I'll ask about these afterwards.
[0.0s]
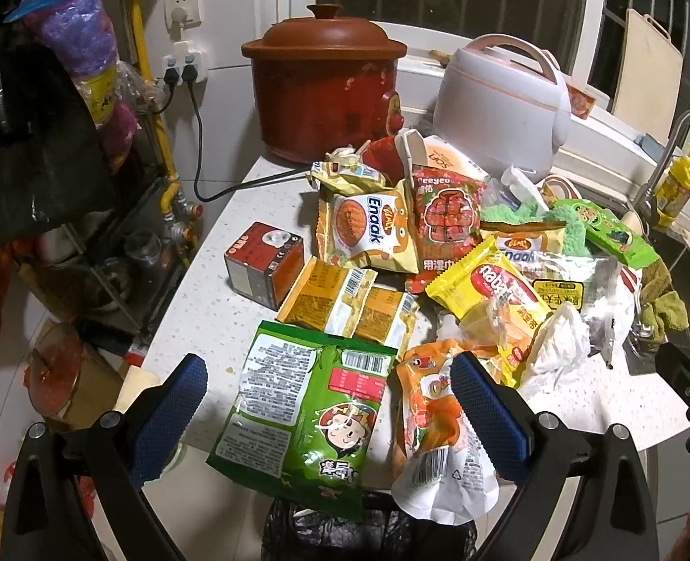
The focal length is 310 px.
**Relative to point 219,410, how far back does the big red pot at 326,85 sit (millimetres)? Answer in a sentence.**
Relative to the camera, the big red pot at 326,85 is deeper than point 219,410 by 105 mm.

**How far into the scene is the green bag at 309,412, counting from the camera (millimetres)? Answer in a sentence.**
The green bag at 309,412 appears at a camera distance of 190 mm.

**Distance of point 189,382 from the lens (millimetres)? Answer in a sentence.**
The estimated depth of point 189,382 from the camera is 88 mm.

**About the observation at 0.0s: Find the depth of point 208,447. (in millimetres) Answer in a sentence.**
Point 208,447 sits 190 mm from the camera.

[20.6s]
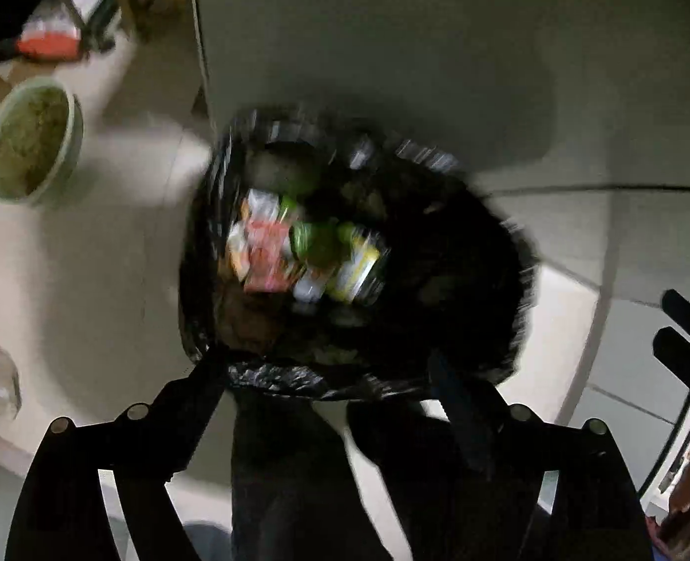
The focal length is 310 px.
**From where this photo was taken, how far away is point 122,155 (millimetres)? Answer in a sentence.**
The distance between the camera and point 122,155 comes out to 471 mm.

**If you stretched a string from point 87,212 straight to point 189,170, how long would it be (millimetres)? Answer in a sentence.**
From point 87,212 to point 189,170 it is 249 mm.

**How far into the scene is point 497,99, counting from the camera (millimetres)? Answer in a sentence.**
The distance between the camera and point 497,99 comes out to 176 mm.

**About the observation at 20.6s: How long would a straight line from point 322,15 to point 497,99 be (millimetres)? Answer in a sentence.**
Measured in 3D, the distance from point 322,15 to point 497,99 is 136 mm.

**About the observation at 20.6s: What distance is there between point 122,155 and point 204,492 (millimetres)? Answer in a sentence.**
Point 122,155 and point 204,492 sit about 809 mm from each other.

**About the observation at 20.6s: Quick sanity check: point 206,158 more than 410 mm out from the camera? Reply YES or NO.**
YES

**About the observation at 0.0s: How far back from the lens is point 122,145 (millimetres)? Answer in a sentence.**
The estimated depth of point 122,145 from the camera is 403 mm.

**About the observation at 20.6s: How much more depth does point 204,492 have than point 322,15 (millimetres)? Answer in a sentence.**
From the camera, point 204,492 is more distant than point 322,15 by 431 mm.

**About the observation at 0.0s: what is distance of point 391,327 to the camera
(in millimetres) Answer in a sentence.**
The distance between the lens and point 391,327 is 243 mm.

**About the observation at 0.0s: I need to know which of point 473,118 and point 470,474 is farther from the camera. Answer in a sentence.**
Between point 473,118 and point 470,474, the object deeper in the scene is point 473,118.

